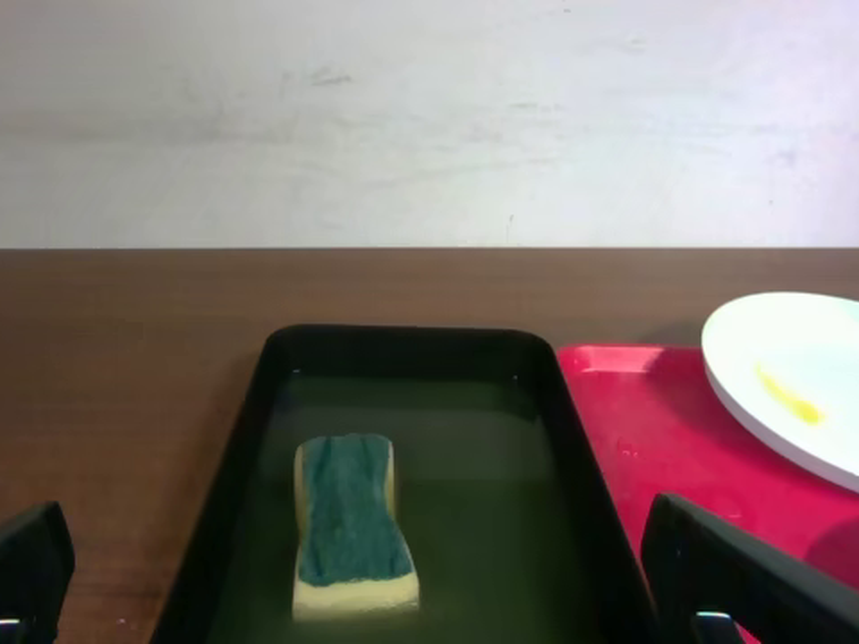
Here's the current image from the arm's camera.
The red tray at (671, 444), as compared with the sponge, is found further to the right in the image.
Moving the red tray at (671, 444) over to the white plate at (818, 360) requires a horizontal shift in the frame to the right.
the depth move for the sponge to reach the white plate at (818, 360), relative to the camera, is farther
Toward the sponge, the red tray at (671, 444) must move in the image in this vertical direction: down.
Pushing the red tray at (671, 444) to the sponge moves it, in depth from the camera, closer
